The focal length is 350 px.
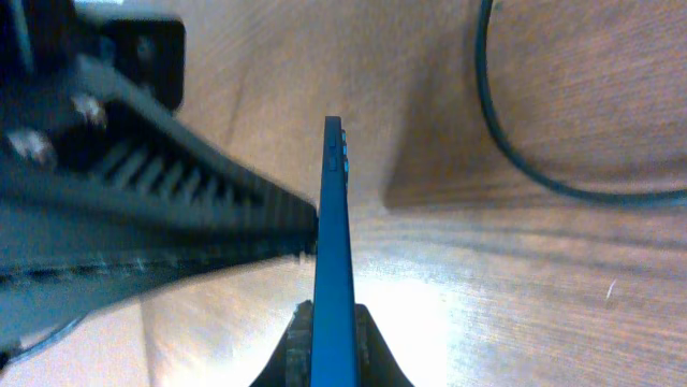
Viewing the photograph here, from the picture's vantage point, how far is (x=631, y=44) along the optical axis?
116 millimetres

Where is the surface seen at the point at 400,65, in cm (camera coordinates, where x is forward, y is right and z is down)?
(18.8, 3.3, -6.9)

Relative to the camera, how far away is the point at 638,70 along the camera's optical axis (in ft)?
0.38

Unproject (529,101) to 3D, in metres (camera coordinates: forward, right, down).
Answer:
(0.141, 0.077, -0.037)

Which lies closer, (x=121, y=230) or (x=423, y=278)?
(x=121, y=230)

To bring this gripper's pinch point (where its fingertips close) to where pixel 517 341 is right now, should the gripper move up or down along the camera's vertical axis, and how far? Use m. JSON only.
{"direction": "down", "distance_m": 0.031}

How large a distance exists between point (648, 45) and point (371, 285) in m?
0.17

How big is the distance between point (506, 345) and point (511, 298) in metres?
0.02

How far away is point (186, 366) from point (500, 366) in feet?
1.68

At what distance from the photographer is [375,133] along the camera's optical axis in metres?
0.21

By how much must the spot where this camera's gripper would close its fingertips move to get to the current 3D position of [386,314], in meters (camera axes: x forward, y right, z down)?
(0.114, 0.028, 0.038)

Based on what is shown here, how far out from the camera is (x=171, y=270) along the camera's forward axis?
0.08 metres

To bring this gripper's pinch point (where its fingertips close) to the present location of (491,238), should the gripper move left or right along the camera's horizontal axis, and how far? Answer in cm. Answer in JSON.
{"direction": "right", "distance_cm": 6.9}

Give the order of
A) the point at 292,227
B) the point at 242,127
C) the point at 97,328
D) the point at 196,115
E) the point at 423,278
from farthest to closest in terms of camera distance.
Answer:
the point at 97,328
the point at 196,115
the point at 242,127
the point at 423,278
the point at 292,227

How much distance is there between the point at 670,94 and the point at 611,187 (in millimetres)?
33

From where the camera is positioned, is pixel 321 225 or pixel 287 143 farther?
pixel 287 143

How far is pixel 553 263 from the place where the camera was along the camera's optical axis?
139 millimetres

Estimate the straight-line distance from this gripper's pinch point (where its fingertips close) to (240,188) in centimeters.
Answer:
4.5

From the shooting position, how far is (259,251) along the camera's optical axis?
0.09 metres

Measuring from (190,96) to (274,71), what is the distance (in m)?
0.19

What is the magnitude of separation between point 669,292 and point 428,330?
4.08 inches

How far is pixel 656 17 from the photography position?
11.1cm

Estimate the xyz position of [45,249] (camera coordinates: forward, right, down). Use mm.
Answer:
(63, -54, 11)

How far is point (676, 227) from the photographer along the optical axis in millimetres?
111

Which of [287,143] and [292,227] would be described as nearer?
[292,227]

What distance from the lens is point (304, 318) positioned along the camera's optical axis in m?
0.08

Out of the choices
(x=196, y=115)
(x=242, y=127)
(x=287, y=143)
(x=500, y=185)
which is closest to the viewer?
(x=500, y=185)
